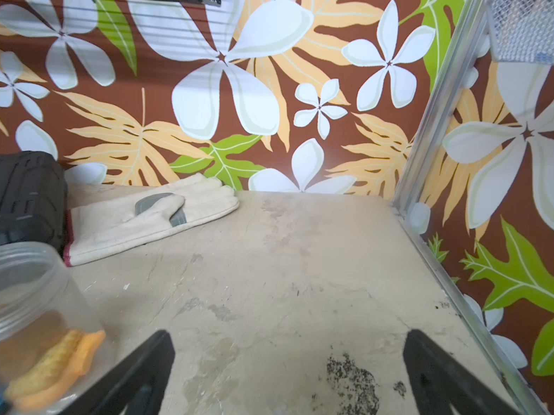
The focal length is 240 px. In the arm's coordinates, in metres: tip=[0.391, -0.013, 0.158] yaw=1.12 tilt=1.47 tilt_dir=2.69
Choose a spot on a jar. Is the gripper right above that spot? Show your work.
Jar: pixel (29, 344)
Spot straight below the gripper: below the picture
Error right in the picture ≈ -0.163 m
Error up in the picture ≈ 0.030 m
Picture right, in the arm's axes = (cos(yaw), sin(yaw)) = (cos(1.12), sin(1.12)) = (0.436, 0.900)
Picture up, in the arm's axes = (-sin(yaw), cos(yaw)) = (-0.900, 0.436)
Move = error right · picture right + error up · picture up = -0.163 · (0.436, 0.900) + 0.030 · (-0.900, 0.436) = (-0.098, -0.134) m
Target = tip + move = (0.391, -0.013) + (-0.098, -0.134) = (0.293, -0.147) m
Distance to move = √((-0.098)² + (-0.134)²) = 0.166 m
Lined up (within 0.02 m)? 0.166 ≥ 0.02, so no
